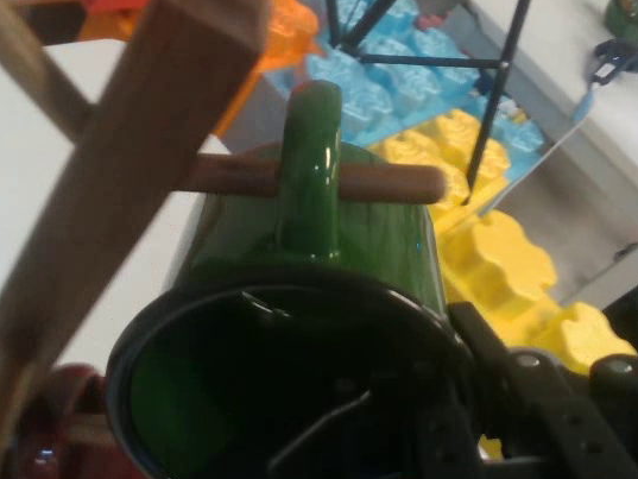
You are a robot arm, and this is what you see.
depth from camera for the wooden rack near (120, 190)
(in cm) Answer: The camera is 15.6 cm from the wooden rack near (120, 190).
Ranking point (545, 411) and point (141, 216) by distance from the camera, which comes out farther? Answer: Point (141, 216) is the farther one.
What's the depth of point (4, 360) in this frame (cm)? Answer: 18.6 cm, roughly.
